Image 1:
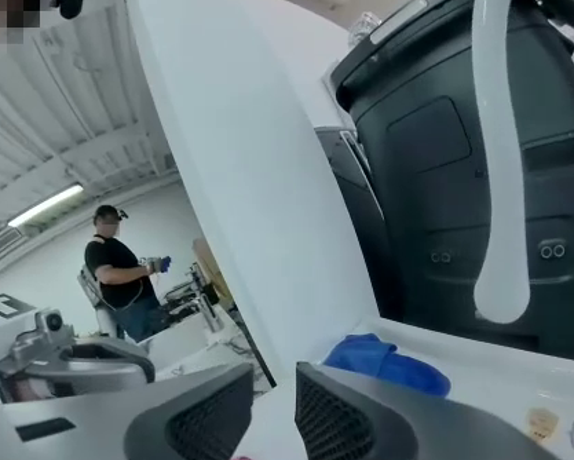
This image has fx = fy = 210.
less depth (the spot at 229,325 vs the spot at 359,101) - The spot at 359,101.
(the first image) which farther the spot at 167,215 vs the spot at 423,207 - The spot at 167,215.
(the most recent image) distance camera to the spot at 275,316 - 31 centimeters.
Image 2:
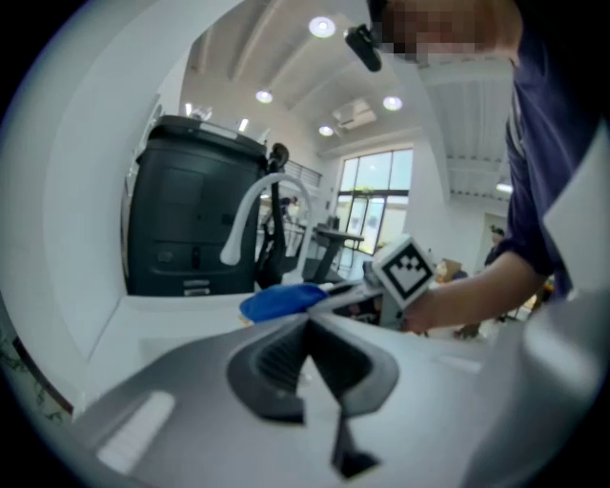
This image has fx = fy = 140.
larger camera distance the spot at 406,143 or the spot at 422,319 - The spot at 406,143.
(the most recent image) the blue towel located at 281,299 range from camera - 19 centimeters.
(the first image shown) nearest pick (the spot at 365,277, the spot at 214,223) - The spot at 214,223.
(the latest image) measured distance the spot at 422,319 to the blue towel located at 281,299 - 21 centimeters.
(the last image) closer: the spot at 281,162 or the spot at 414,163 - The spot at 281,162.
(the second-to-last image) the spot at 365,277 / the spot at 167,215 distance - 350 centimeters.
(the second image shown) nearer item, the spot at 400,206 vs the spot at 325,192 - The spot at 400,206.
